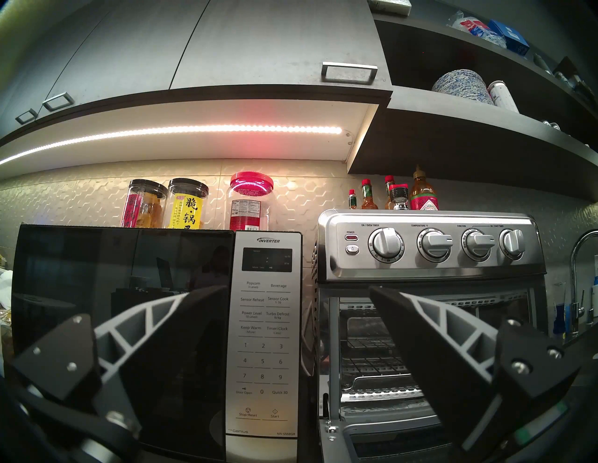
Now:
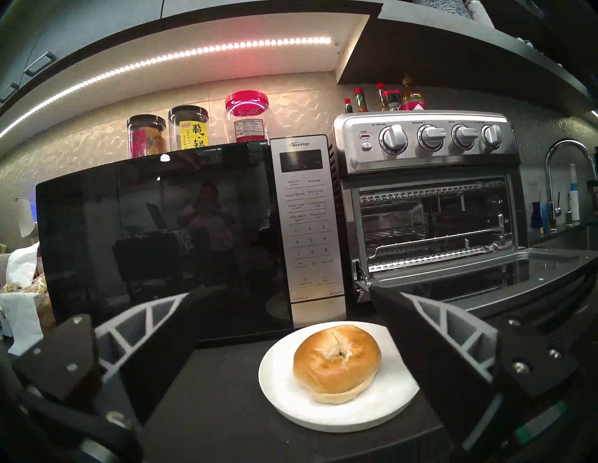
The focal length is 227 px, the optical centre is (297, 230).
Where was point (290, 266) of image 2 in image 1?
[231, 390]
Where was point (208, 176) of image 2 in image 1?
[160, 261]
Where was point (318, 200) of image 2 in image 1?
[280, 310]
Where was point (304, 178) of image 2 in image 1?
[268, 281]
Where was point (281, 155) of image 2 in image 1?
[245, 250]
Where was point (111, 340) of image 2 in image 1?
on the gripper
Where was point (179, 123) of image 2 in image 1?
[175, 195]
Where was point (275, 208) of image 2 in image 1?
[227, 313]
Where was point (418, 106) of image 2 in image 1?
[428, 202]
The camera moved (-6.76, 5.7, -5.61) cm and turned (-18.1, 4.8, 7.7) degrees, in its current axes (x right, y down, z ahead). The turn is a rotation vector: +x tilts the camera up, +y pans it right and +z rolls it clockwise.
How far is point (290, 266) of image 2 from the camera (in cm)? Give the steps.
Same point in image 1: (231, 390)
Lens distortion: too large to triangulate
Estimated depth ≈ 33.8 cm
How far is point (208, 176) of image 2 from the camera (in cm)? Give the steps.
Same point in image 1: (160, 261)
Lens distortion: too large to triangulate
Estimated depth ≈ 32.1 cm
